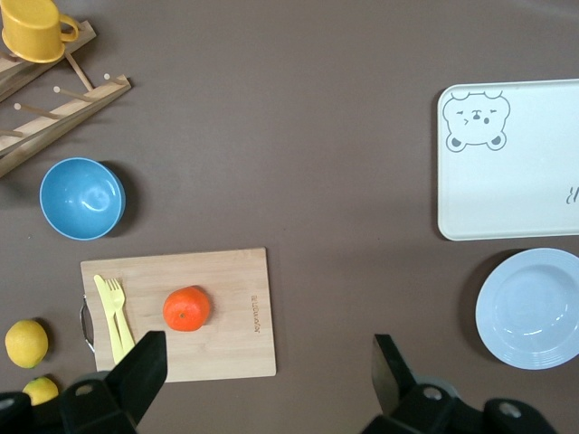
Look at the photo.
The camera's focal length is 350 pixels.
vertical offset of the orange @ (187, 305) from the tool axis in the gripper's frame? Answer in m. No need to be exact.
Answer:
For the arm to point straight at the orange @ (187, 305), its up/down shift in the gripper's frame is 0.11 metres down.
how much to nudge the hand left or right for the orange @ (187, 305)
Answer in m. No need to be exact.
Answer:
0.16 metres left to line up with the orange @ (187, 305).
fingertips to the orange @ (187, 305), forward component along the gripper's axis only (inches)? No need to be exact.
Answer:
16 inches in the pointing direction.
